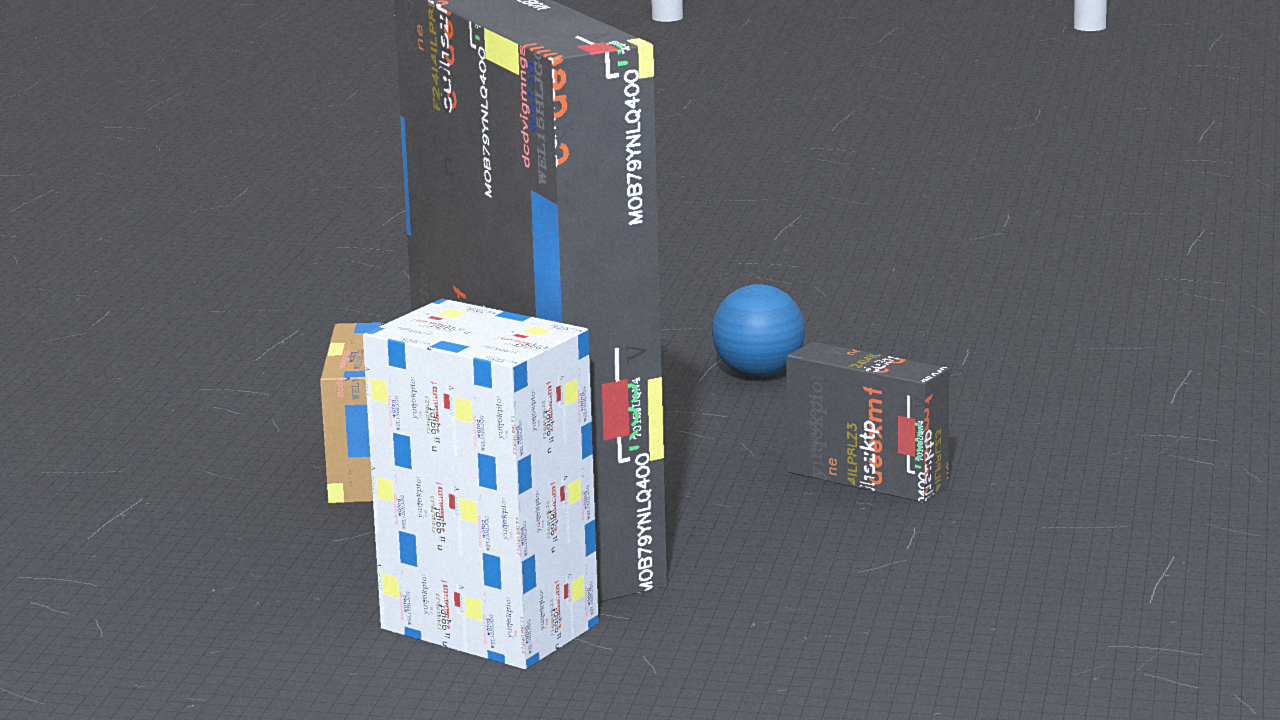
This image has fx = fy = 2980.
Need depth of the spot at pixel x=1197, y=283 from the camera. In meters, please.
1.96
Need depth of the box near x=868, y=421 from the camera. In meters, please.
1.63
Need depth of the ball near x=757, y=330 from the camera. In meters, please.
1.79
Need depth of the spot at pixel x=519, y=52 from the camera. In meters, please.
1.44
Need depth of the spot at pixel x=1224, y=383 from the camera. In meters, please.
1.79
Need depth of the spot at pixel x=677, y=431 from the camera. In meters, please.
1.74
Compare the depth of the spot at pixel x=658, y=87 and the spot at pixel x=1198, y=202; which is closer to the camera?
spot at pixel x=1198, y=202
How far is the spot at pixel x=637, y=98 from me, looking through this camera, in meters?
1.44
